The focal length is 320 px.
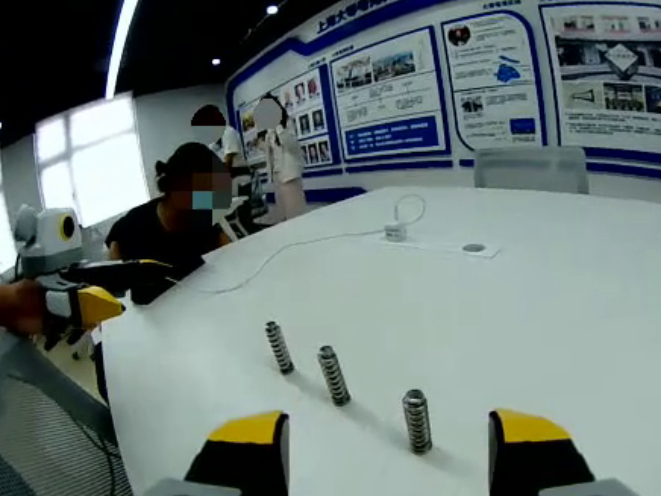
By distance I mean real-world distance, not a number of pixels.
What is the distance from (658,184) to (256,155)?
4.503m

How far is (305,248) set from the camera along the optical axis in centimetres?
73.4

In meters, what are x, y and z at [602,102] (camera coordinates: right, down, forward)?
(1.578, -0.941, 1.256)

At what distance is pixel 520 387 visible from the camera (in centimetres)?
21.5

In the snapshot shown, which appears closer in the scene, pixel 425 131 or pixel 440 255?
pixel 440 255

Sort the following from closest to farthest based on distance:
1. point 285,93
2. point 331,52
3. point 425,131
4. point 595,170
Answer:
point 595,170 → point 425,131 → point 331,52 → point 285,93

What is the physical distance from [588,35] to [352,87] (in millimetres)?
2059

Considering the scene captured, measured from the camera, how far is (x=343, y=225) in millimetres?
866

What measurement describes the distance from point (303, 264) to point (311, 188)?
3137mm

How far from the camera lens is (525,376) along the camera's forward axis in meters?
0.224

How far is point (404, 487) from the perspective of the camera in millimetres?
164

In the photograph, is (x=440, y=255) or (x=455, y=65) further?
(x=455, y=65)

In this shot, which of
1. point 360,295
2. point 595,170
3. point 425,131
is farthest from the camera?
point 425,131

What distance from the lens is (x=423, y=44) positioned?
6.709 feet

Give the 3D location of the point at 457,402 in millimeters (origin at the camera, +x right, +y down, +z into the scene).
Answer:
(100, 128, 225)

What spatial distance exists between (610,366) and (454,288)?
23.9 cm

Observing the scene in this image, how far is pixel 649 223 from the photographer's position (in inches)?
17.68

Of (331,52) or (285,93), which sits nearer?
(331,52)

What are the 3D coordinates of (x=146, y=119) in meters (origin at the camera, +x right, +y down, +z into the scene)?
(-2.761, -1.857, 3.830)

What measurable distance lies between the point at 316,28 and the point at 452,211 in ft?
9.809

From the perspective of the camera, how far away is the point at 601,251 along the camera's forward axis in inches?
15.68

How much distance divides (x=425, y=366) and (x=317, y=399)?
10.7cm

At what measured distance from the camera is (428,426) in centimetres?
18.2
